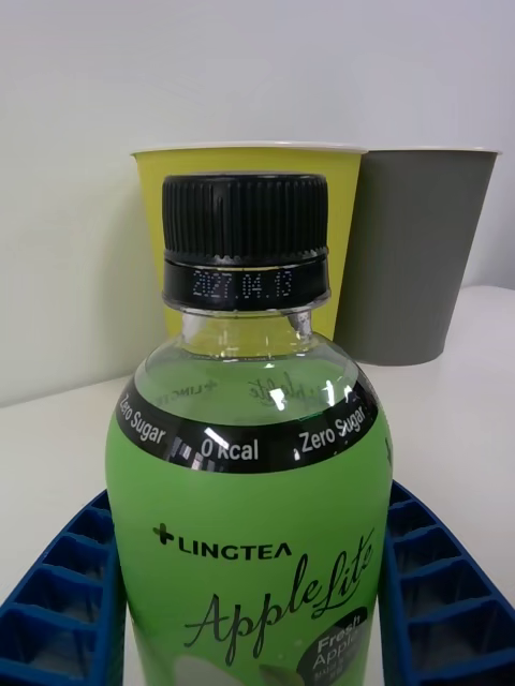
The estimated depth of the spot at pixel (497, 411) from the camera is 0.395 m.
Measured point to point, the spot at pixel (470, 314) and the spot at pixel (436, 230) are 0.301 m apart.
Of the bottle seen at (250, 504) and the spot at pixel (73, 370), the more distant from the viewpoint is the spot at pixel (73, 370).
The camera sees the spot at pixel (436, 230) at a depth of 0.423 m.
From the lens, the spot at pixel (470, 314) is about 0.669 m away.
